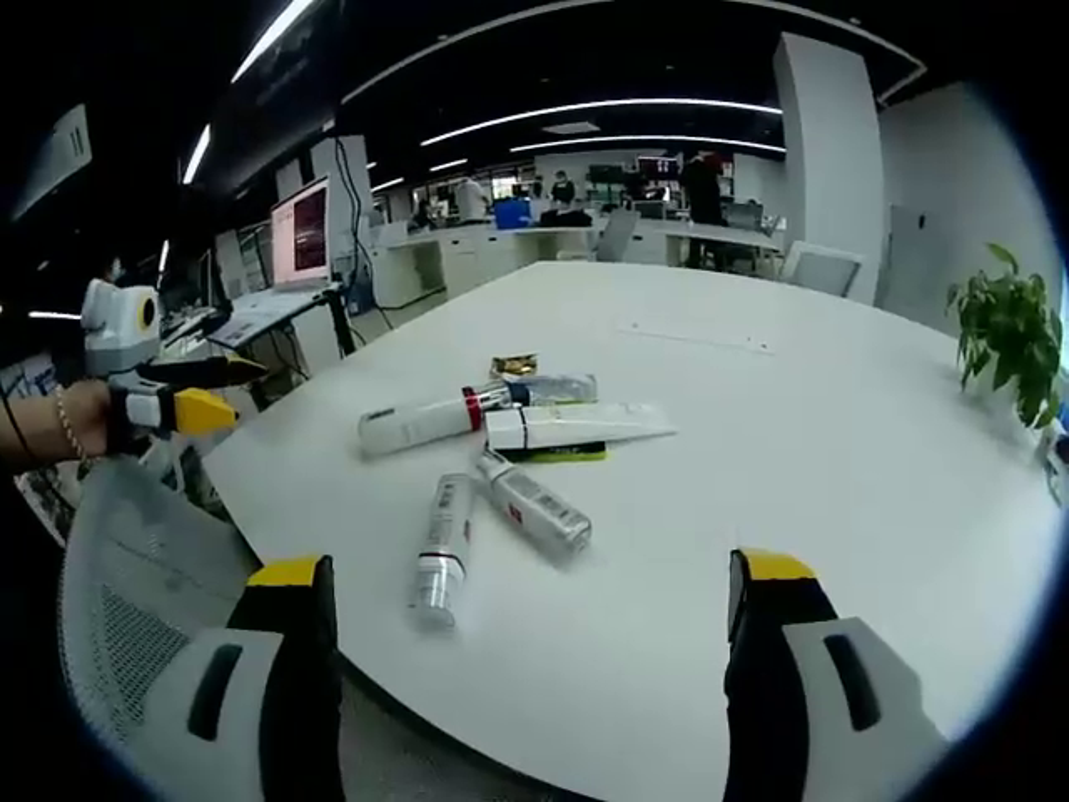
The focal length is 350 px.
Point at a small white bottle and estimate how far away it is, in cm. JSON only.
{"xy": [552, 522], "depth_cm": 23.2}
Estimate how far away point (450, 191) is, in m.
4.854
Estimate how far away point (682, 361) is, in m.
0.469
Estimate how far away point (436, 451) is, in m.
0.356
